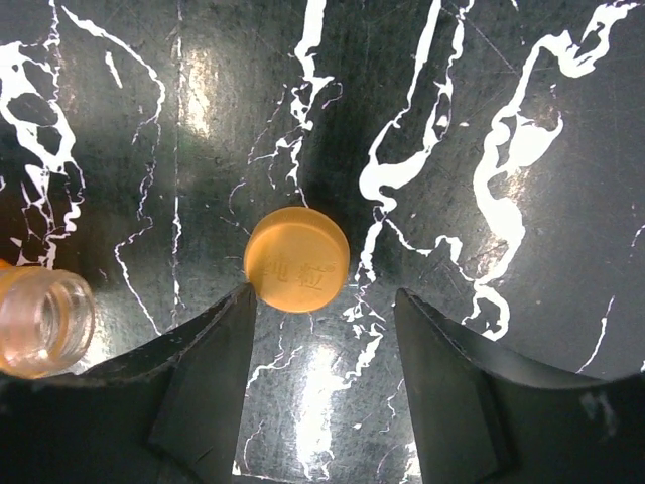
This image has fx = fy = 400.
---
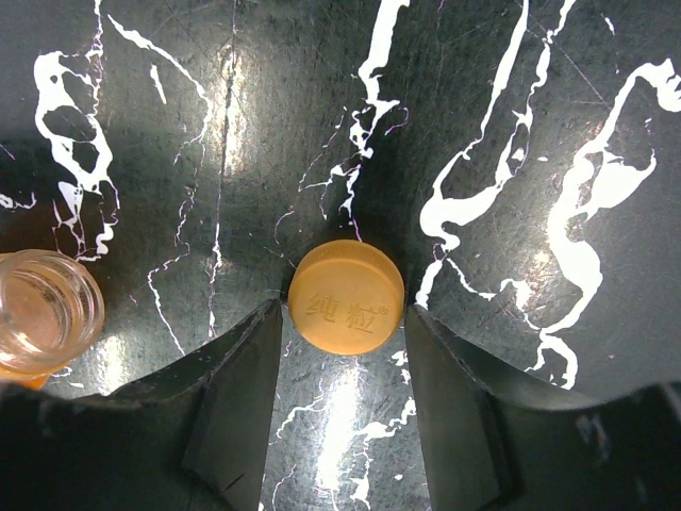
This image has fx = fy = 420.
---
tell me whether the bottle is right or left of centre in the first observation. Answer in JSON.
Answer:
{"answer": "left"}
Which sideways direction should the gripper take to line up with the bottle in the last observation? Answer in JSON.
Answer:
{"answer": "left"}
